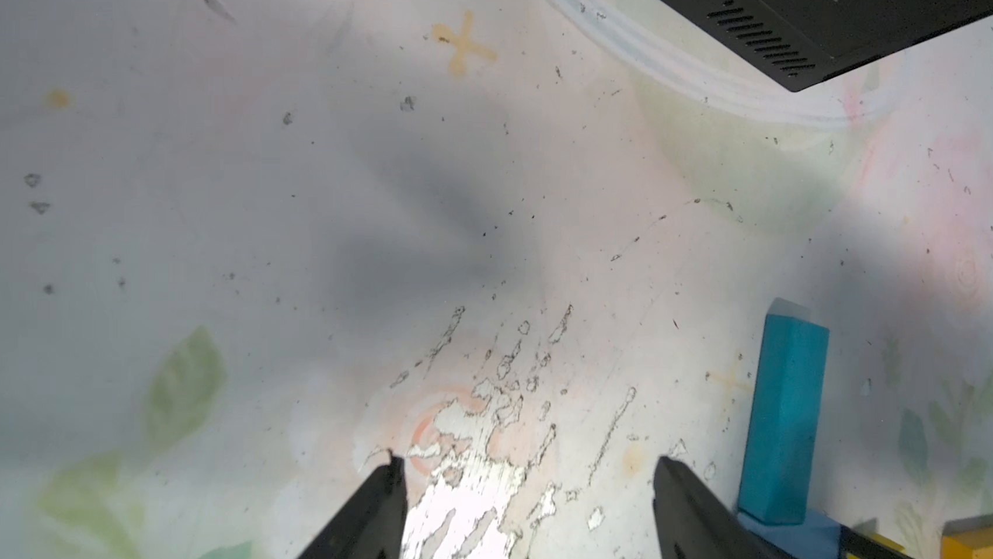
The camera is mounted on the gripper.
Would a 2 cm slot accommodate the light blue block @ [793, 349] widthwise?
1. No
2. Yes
1
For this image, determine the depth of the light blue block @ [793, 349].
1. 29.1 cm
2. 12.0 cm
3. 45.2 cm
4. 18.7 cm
4
